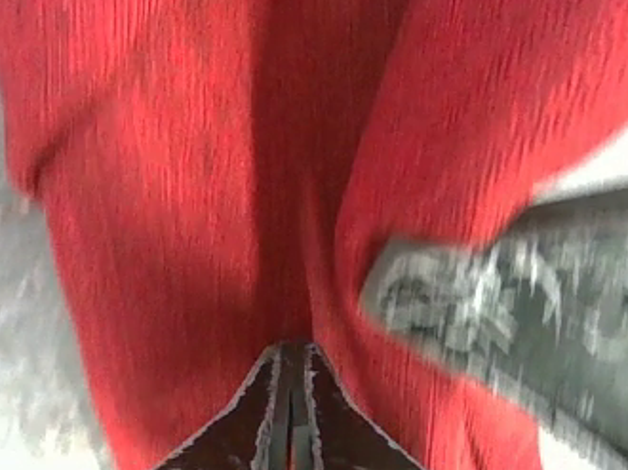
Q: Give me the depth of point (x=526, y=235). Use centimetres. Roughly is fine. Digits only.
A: 10
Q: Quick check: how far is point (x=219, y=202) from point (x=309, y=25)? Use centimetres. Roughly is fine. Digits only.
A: 3
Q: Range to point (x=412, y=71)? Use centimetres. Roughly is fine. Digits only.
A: 11
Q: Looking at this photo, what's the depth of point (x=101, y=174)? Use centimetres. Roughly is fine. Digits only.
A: 12
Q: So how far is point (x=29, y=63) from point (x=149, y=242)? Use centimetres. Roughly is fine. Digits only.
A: 3
